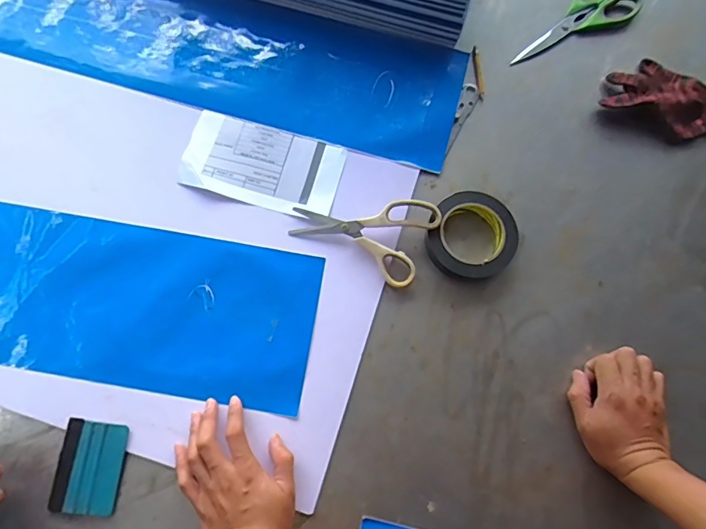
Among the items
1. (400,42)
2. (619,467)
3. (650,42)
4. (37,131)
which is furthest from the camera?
(650,42)

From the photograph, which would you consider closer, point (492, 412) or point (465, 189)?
point (492, 412)

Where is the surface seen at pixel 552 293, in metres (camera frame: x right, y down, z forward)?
(0.254, 0.037, 0.597)

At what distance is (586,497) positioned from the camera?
54.7 centimetres

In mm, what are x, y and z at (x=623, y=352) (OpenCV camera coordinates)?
(315, 103, 546)

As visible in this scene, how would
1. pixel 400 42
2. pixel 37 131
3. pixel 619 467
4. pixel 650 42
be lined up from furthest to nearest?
pixel 650 42 > pixel 400 42 > pixel 37 131 > pixel 619 467

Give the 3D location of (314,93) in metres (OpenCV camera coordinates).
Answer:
(-0.055, -0.243, 0.660)

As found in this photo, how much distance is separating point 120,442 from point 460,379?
1.321 ft

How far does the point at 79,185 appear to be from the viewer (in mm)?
607

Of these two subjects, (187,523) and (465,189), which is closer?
(187,523)

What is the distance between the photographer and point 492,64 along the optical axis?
67.1 centimetres

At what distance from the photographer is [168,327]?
0.570 meters

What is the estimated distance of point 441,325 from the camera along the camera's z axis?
582 millimetres

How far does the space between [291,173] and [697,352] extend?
0.559 meters

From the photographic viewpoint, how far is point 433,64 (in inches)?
26.71

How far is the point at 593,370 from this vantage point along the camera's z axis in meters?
0.554

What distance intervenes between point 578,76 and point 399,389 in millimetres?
502

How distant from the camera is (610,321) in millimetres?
589

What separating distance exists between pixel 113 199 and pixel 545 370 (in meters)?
0.594

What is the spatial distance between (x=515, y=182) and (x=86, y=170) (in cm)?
57.1

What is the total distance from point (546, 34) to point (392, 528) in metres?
0.692

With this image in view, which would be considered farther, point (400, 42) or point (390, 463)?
point (400, 42)

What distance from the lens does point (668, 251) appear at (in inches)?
24.49
